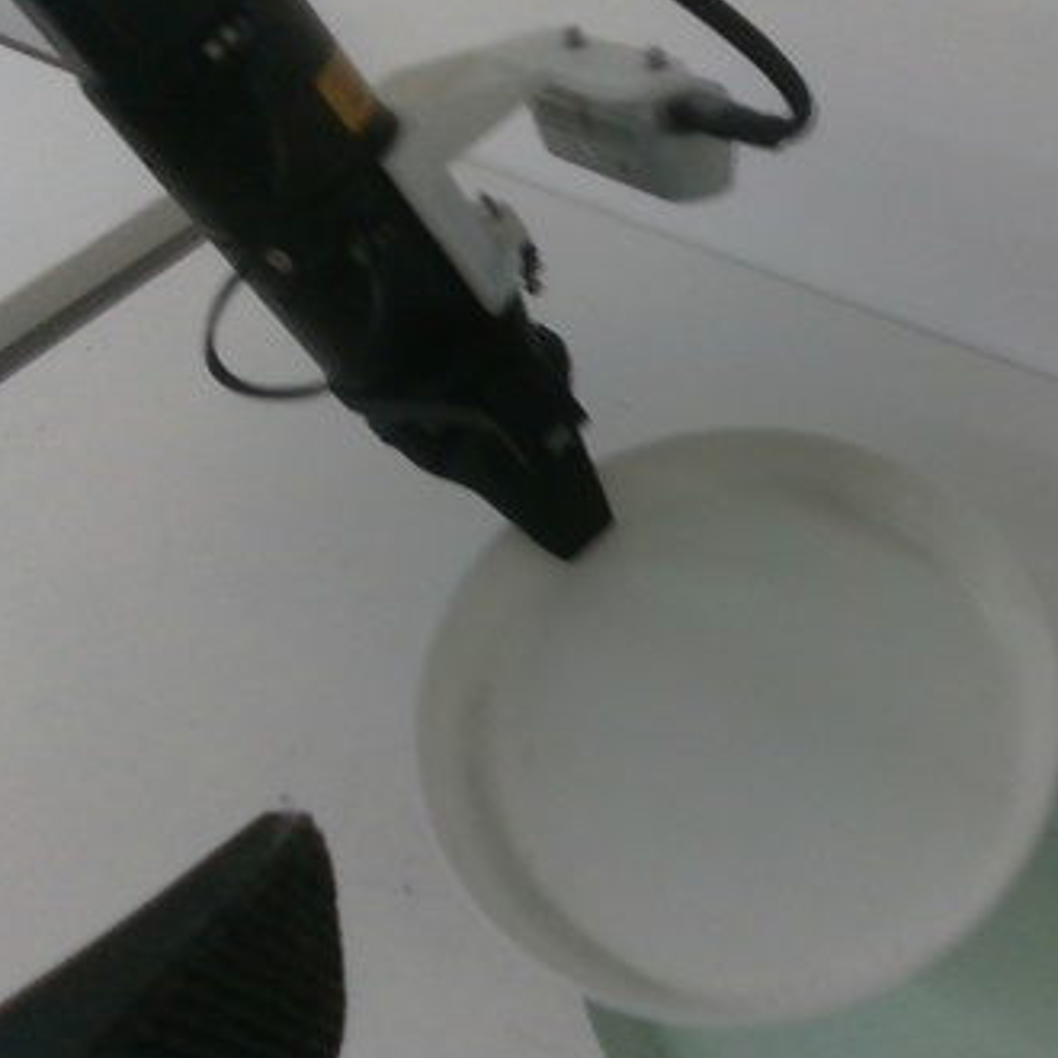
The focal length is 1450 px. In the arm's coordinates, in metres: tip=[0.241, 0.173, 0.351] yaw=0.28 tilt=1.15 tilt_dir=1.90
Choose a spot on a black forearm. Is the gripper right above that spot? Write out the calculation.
Black forearm: pixel (344, 100)
Spot straight below the gripper: below the image
Gap right in the image ≈ -0.099 m
Gap up in the image ≈ 0.255 m
Image right, in the arm's axes = (cos(yaw), sin(yaw)) = (cos(0.28), sin(0.28)) = (0.961, 0.276)
Image up, in the arm's axes = (-sin(yaw), cos(yaw)) = (-0.276, 0.961)
Move = gap right · image right + gap up · image up = -0.099 · (0.961, 0.276) + 0.255 · (-0.276, 0.961) = (-0.166, 0.218) m
Target = tip + move = (0.241, 0.173) + (-0.166, 0.218) = (0.075, 0.391) m
Length of the move = √((-0.166)² + 0.218²) = 0.274 m
Lined up (within 0.02 m)? 0.274 ≥ 0.02, so no
